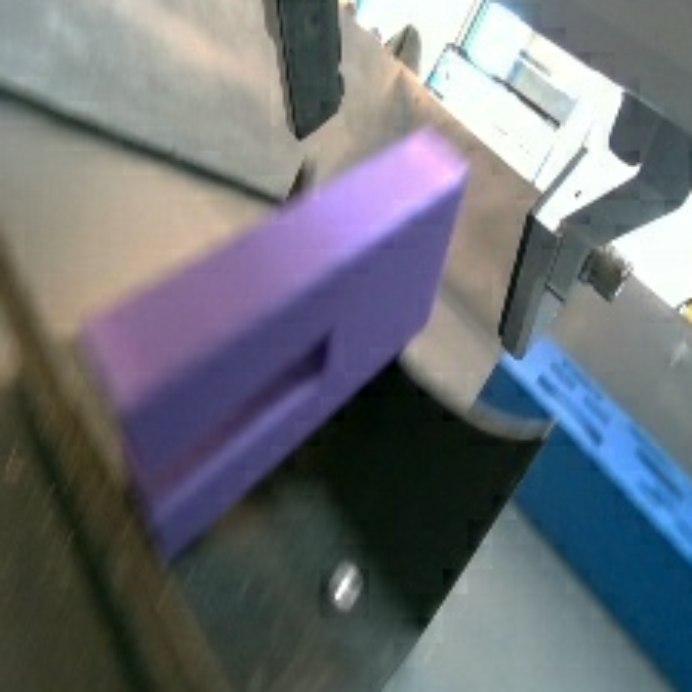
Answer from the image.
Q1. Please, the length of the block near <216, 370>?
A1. 9.7 cm.

